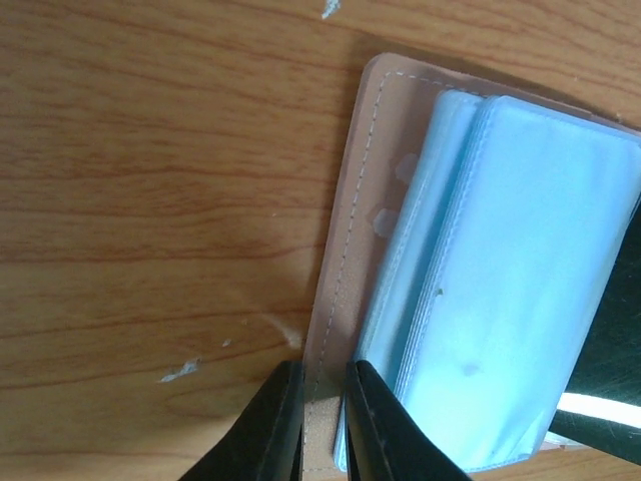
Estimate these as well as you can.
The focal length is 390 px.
How far is the surface at x=564, y=155 to the surface at x=136, y=120?

0.094 m.

Along the viewing direction, how far away is the surface at x=564, y=155?

0.092 m.

How far into the scene is the surface at x=42, y=426, counting from the camera?

0.081 m.

Not the pixel distance, the real one: how far is the surface at x=367, y=46 from the surface at x=179, y=53?

0.037 m.

At what distance from the camera does the surface at x=367, y=46 appear?

0.080 m.

Could you estimate how far the surface at x=136, y=120 is from the camera?

0.072 m.

